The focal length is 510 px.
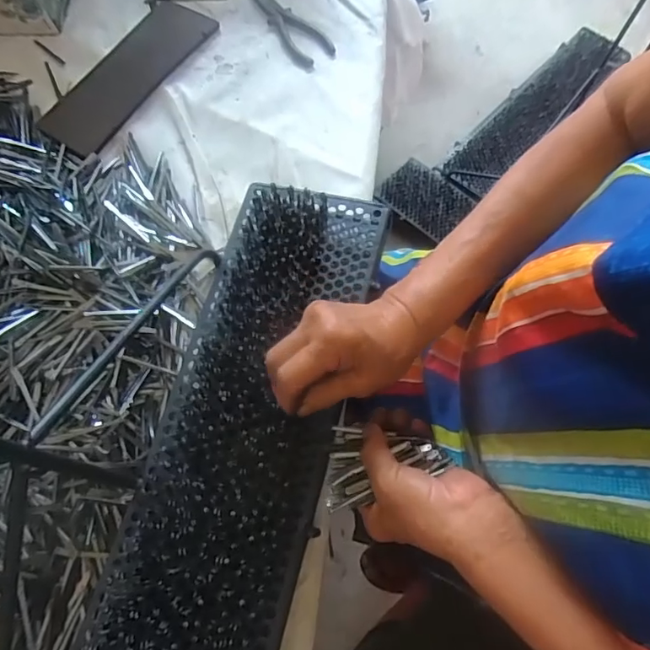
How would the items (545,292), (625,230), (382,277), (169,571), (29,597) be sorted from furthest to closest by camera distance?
(382,277) > (29,597) > (169,571) > (545,292) > (625,230)

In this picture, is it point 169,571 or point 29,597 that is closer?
point 169,571

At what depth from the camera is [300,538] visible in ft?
1.27

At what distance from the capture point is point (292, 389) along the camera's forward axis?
1.148 ft

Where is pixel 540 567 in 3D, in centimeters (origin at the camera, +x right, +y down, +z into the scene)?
(13.3, 15.0, 31.2)

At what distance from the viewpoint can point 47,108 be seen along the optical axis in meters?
0.63

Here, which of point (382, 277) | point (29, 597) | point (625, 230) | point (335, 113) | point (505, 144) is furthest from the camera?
point (505, 144)

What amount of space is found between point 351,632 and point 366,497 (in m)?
0.67

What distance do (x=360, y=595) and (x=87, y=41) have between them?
0.98m

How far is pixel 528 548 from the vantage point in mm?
318

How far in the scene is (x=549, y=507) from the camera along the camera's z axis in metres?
0.29

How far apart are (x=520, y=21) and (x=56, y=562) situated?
1.64m

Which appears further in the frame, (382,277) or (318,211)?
(382,277)

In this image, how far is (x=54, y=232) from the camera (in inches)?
20.70

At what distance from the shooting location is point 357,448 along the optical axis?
1.315ft

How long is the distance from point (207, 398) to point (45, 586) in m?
0.21

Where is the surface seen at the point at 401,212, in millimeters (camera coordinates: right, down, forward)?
(169, -248, 1127)

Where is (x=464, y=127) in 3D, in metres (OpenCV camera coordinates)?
(0.364, -0.514, 1.328)

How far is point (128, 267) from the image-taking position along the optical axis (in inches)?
20.72

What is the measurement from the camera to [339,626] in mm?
894

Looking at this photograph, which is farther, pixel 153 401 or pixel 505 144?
pixel 505 144

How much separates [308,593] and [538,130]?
1153 mm

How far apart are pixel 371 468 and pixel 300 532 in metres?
0.08
